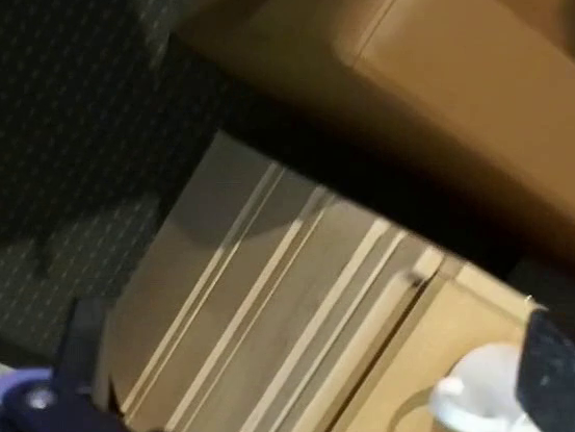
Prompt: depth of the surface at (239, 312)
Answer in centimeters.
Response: Approx. 88.1 centimeters

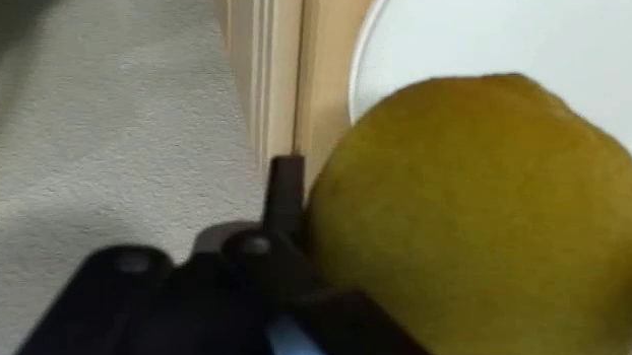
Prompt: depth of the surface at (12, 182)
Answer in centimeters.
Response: Approx. 71.5 centimeters

